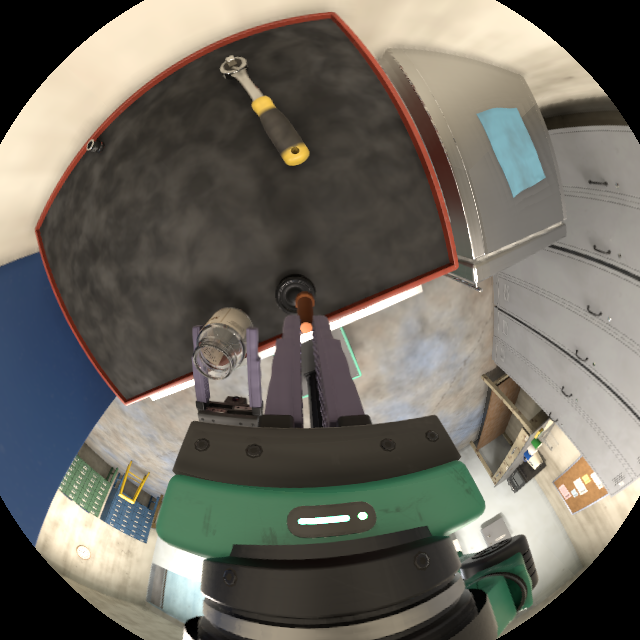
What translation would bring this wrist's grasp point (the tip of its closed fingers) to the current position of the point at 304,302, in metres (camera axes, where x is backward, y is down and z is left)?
(-0.025, -0.019, 0.003)

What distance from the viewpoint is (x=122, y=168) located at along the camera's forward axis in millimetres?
166

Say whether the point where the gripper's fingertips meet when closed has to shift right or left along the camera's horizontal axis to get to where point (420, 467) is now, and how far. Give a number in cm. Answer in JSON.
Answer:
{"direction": "right", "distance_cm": 3.7}

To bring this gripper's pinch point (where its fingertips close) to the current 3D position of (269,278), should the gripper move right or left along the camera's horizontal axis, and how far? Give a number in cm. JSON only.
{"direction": "left", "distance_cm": 5.1}

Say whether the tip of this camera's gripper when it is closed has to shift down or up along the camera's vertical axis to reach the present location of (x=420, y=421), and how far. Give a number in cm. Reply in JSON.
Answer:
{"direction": "down", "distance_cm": 2.9}

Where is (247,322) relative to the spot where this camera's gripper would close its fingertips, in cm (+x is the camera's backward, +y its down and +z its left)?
(-9.3, -0.1, 7.9)

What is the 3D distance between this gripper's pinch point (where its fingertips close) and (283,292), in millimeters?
101

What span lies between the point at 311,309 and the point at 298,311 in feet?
0.036

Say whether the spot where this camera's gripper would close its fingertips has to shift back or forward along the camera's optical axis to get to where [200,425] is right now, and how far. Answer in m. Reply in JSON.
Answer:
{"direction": "back", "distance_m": 0.114}

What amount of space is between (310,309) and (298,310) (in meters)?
0.011

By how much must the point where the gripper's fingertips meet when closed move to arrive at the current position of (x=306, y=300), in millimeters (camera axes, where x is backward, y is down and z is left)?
(-29, -22, 1)

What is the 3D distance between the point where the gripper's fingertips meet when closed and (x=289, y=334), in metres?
0.036

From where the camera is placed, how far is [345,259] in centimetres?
25.9

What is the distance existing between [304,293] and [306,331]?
5.7 cm

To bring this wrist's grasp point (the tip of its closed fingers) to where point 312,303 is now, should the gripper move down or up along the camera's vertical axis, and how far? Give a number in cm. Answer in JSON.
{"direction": "up", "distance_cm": 1.9}

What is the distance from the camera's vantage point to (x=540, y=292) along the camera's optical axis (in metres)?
0.864

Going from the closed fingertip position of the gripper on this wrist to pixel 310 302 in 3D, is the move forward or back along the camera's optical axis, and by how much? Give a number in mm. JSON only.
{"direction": "forward", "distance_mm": 30}

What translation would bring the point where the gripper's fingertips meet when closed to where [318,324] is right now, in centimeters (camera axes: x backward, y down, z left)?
(1.8, -0.1, -1.0)

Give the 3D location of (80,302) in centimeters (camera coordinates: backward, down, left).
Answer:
(-23.1, -3.2, 44.4)

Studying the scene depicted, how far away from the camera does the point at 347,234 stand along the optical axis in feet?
0.808
